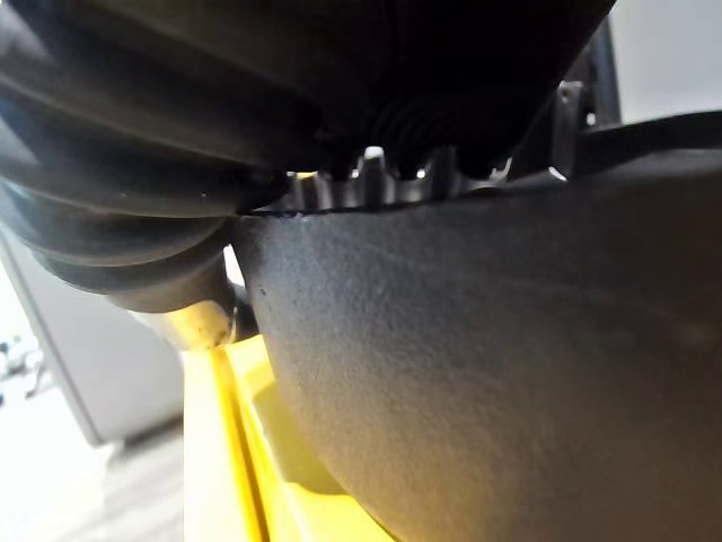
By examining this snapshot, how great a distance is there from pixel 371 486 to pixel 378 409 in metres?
0.020

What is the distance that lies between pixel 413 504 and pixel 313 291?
0.041 m

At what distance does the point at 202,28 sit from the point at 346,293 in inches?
1.50

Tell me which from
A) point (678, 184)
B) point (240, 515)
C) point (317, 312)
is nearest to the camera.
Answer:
point (678, 184)

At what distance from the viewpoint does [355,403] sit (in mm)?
62

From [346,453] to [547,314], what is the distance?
0.048m

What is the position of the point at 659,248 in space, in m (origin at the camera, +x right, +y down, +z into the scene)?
(0.028, -0.003, 0.032)

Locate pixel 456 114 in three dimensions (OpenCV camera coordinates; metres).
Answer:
(0.019, -0.032, 0.065)

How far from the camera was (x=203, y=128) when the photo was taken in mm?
47

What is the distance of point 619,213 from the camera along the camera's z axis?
0.106 feet

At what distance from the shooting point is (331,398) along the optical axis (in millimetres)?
66

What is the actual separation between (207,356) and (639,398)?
13.2 centimetres

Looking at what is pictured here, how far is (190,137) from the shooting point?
0.047 meters

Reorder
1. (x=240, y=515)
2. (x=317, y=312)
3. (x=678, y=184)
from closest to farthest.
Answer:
(x=678, y=184) < (x=317, y=312) < (x=240, y=515)

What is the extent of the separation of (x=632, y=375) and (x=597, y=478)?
15 millimetres

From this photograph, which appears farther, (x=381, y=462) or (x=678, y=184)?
(x=381, y=462)

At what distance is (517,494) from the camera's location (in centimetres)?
4.8

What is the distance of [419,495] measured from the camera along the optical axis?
0.059 m

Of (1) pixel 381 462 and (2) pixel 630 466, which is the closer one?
(2) pixel 630 466

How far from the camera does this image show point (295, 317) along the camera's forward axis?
66mm

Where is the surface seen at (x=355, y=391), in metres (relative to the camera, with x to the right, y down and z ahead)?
(0.000, 0.019, 0.061)

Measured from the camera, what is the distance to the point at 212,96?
46 millimetres

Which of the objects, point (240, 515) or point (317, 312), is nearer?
point (317, 312)
